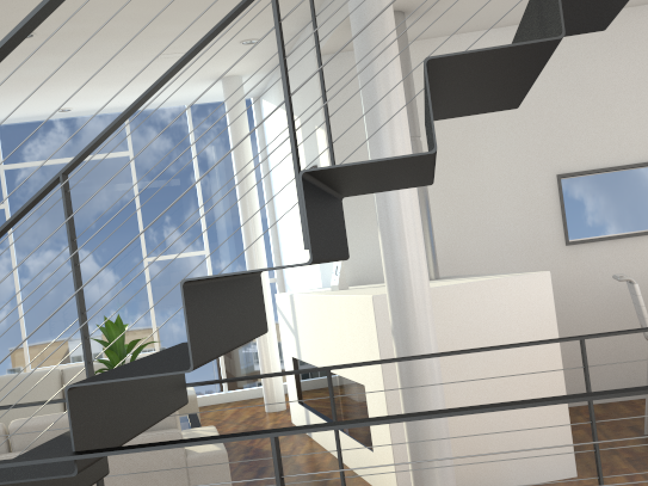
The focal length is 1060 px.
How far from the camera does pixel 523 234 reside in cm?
608

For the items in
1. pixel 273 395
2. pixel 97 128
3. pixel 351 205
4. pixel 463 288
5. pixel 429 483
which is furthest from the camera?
pixel 97 128

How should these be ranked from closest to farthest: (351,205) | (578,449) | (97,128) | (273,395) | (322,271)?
(578,449)
(351,205)
(322,271)
(273,395)
(97,128)

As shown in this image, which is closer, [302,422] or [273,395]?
[302,422]

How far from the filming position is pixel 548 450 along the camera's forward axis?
14.0 feet

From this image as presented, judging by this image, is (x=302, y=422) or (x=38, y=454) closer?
(x=38, y=454)

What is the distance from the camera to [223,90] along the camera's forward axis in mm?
7569

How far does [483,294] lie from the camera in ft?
14.0

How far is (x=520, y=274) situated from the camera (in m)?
4.40

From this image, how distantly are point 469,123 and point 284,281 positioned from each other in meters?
2.82

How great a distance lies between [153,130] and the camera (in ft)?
27.8

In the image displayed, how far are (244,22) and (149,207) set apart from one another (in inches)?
110

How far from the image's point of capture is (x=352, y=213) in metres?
6.18

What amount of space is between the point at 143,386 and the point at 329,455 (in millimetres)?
3165

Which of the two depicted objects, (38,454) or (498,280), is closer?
(38,454)

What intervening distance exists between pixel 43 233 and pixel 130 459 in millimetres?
4687

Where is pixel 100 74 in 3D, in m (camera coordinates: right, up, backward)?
(-1.45, 1.09, -6.87)

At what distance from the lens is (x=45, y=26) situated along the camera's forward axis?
549 cm

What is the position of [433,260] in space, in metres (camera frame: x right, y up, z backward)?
(0.55, -0.09, -5.31)

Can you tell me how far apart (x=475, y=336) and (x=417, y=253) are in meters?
0.89

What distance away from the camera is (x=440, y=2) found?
529 centimetres

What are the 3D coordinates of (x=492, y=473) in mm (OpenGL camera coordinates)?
(674, -923, -4231)

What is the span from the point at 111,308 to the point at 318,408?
298cm
